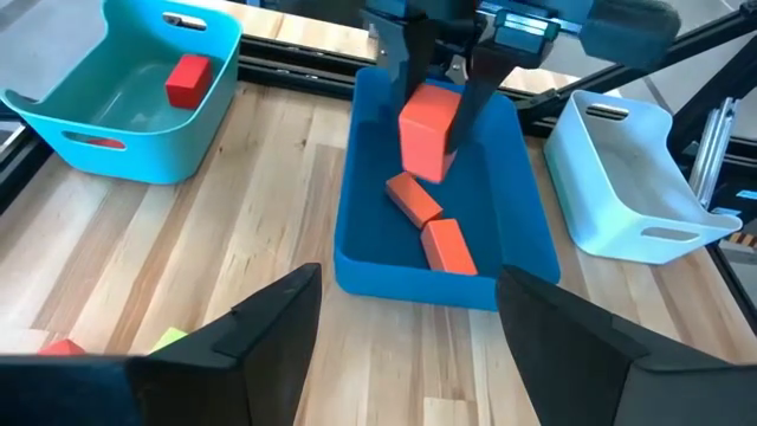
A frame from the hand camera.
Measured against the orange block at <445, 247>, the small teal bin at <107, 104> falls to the left in the image.
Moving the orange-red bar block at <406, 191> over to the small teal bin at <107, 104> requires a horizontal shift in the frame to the left.
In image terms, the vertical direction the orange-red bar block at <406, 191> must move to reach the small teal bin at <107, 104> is up.
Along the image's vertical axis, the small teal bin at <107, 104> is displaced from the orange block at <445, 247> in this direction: up.
